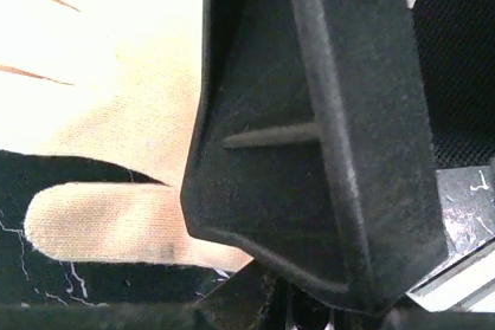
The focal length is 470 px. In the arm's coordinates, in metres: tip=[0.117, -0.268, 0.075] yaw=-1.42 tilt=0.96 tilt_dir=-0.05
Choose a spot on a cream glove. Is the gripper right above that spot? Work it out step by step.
Cream glove: at (89, 34)
Spot straight below the gripper: (278, 224)
Offset right in the image ≈ -0.081 m
Offset up in the image ≈ 0.079 m
Image right, in the arm's axes = (cos(yaw), sin(yaw)) = (cos(-1.42), sin(-1.42)) = (0.150, -0.989)
Image up, in the arm's axes = (-sin(yaw), cos(yaw)) = (0.989, 0.150)
Move = offset right × image right + offset up × image up = -0.081 × (0.150, -0.989) + 0.079 × (0.989, 0.150) = (0.066, 0.092) m
Target = tip + move = (0.117, -0.268) + (0.066, 0.092) = (0.183, -0.176) m
Length of the move = √(0.066² + 0.092²) = 0.113 m
Lined up (within 0.02 m)? 0.113 ≥ 0.02, so no
